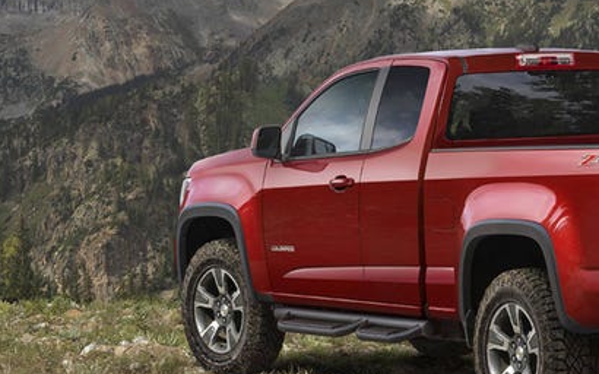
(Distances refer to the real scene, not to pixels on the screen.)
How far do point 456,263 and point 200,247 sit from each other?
373 centimetres

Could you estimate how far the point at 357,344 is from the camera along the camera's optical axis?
12.8m

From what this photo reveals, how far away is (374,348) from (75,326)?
4215 mm

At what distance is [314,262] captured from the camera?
977cm

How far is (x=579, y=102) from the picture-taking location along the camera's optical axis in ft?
29.8

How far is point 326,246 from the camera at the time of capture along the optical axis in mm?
9631

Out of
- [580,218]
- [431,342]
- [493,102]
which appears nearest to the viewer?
[580,218]

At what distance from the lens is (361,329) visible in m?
9.25

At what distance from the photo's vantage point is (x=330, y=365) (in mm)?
11397

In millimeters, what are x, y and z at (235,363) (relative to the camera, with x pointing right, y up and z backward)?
(-577, -1612, -10767)

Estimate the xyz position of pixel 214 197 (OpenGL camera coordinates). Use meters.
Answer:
(-0.80, -0.10, -10.96)

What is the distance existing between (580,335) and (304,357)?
15.8 ft

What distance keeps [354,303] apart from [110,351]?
12.3 feet

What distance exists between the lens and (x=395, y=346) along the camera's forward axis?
12.5m

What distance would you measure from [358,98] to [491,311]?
2.39 metres

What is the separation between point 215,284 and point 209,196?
88 centimetres

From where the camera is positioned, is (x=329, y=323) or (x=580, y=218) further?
(x=329, y=323)

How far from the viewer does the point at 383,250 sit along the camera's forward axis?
9045 millimetres

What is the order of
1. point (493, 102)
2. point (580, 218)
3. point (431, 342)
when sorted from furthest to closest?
point (431, 342) > point (493, 102) > point (580, 218)

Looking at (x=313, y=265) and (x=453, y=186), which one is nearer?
(x=453, y=186)

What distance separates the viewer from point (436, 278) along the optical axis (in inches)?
339

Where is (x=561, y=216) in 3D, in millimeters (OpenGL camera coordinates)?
(1673, -192, -7354)

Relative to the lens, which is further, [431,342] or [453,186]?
[431,342]
